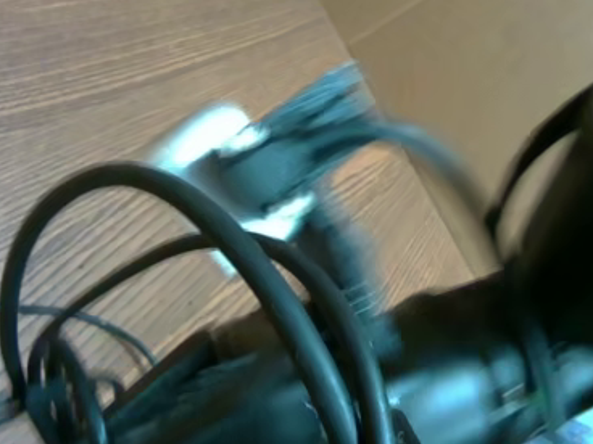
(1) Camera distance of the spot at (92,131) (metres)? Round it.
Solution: 0.50 metres from the camera.
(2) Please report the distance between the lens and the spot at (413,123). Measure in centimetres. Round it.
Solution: I'd say 89 centimetres.
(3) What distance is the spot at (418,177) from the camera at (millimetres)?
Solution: Around 930 millimetres.
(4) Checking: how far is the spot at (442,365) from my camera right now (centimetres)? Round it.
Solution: Roughly 14 centimetres.
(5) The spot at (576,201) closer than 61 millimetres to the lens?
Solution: No
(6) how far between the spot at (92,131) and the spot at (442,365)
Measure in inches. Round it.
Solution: approx 17 inches
